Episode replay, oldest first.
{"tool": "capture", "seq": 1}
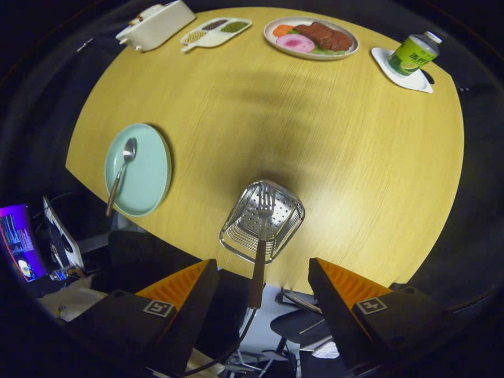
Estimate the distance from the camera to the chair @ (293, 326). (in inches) 17.3in.
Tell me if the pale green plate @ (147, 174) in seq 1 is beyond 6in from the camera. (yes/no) Yes.
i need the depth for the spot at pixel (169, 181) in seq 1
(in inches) 12.8in.
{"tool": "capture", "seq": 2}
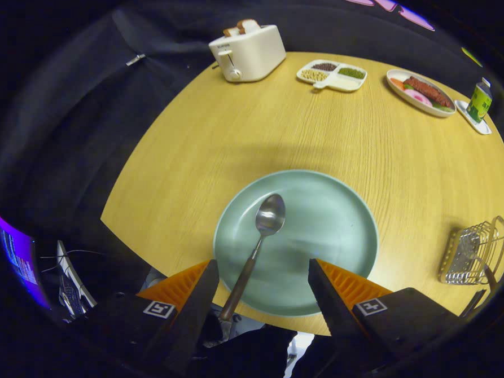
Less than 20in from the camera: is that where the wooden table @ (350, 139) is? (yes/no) Yes.
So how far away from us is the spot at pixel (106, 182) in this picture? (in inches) 28.5in.
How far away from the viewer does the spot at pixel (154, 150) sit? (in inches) 15.7in.
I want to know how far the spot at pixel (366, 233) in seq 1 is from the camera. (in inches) 10.8in.
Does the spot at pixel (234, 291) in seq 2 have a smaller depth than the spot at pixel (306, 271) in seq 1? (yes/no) Yes.
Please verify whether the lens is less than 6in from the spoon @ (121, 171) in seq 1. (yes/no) No.
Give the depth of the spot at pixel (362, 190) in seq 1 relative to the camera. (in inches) 10.7in.
